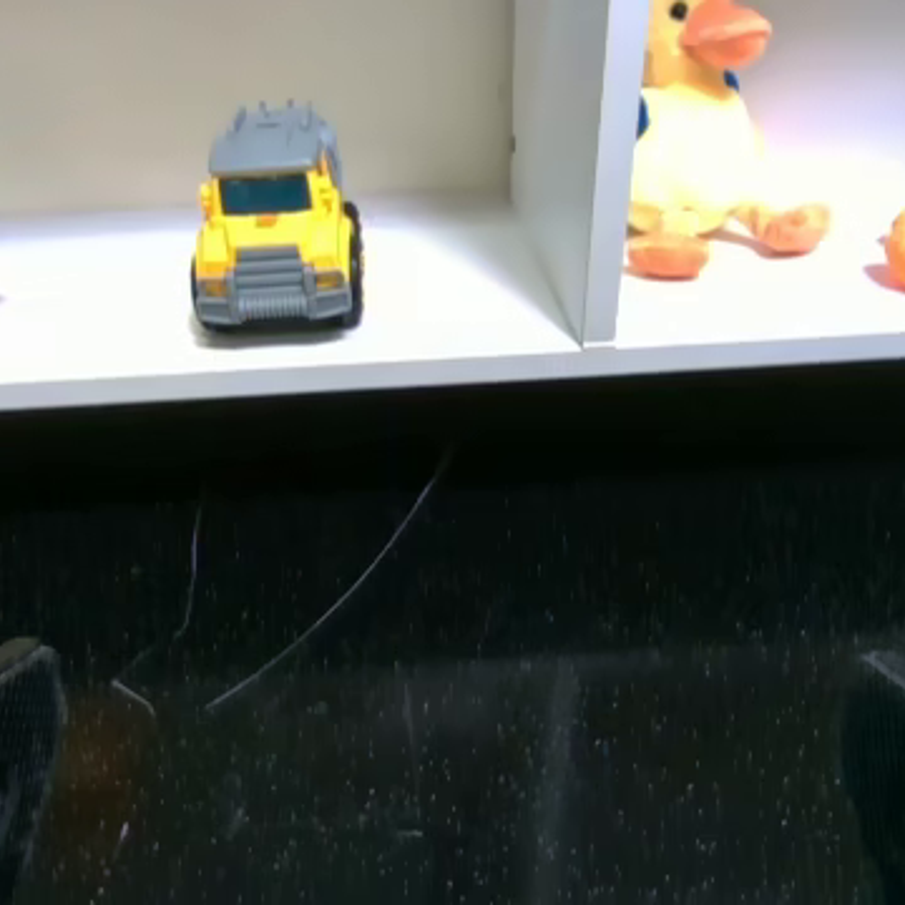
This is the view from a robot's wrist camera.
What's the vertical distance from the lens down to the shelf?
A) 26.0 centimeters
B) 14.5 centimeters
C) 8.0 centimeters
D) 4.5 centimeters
B
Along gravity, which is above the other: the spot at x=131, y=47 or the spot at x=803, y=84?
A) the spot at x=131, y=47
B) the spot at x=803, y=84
A
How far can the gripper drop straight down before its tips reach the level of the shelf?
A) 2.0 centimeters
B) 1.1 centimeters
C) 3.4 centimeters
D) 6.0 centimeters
D
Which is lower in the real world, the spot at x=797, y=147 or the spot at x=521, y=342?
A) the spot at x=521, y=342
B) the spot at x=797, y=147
A
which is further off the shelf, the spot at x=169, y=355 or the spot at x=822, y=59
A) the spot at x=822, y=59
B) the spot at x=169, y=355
A
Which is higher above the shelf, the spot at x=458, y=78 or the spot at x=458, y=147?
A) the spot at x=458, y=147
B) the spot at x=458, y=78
B
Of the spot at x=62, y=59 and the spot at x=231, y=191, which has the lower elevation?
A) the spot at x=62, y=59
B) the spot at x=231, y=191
B
